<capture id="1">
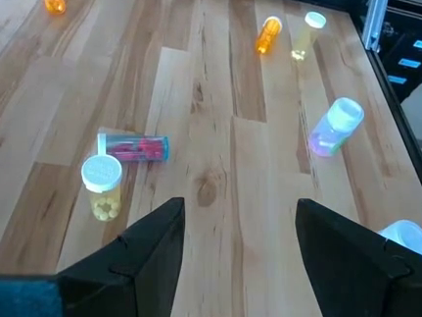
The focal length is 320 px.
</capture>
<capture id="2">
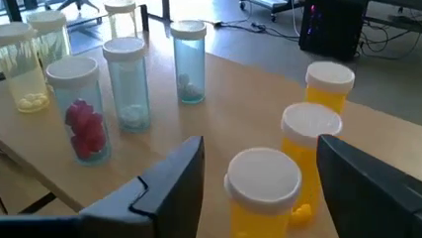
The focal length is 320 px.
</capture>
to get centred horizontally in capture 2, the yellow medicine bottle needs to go left.
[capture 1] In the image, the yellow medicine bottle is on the left.
